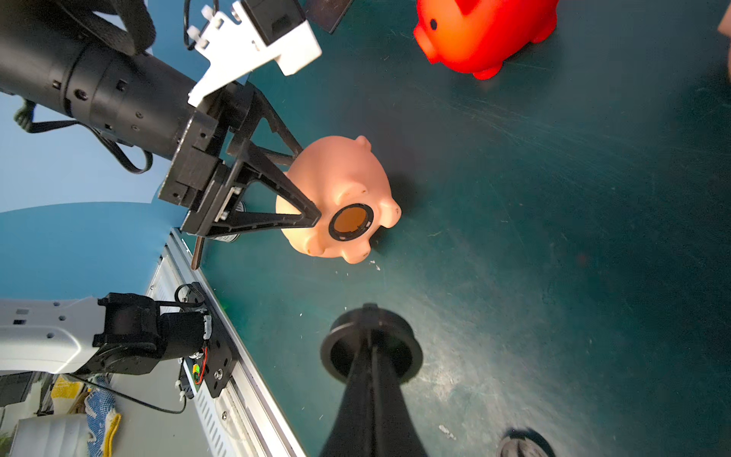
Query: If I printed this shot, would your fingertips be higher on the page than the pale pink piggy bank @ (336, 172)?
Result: no
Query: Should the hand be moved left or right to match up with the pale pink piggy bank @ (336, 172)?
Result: left
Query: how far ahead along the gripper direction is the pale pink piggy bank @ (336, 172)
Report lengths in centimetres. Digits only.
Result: 15.0
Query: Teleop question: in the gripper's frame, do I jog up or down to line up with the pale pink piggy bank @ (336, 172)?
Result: up
